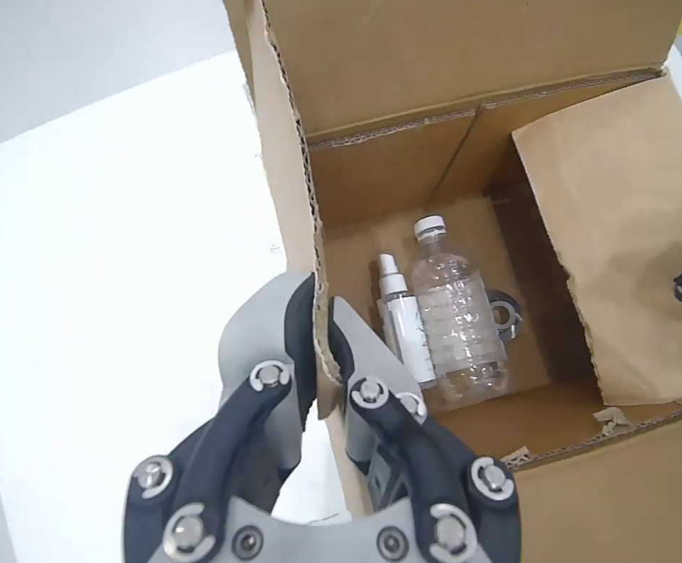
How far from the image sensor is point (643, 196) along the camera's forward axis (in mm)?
242

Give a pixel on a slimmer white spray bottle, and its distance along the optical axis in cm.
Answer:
(405,324), 33.1 cm

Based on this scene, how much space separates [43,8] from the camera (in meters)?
1.223

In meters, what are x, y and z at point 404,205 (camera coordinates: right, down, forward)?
(0.068, -0.082, 0.377)

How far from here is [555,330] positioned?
366 millimetres

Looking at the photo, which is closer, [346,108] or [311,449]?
[346,108]

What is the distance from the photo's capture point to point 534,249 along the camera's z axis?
0.386 metres

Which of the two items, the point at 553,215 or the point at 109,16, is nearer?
the point at 553,215

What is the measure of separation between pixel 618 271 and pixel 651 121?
111 mm

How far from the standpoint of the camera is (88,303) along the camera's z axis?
0.387 metres

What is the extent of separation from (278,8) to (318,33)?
0.024 metres

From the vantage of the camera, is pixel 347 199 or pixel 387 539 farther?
pixel 347 199

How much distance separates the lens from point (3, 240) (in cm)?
40.3

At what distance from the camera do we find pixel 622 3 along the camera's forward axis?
0.660 feet

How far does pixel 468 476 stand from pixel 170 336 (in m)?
0.381

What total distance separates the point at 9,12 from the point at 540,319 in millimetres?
2098

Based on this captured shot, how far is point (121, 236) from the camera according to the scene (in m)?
0.403

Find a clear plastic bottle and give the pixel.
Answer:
[462, 331]

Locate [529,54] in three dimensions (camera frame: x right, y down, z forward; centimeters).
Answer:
(12.0, -14.5, 22.3)
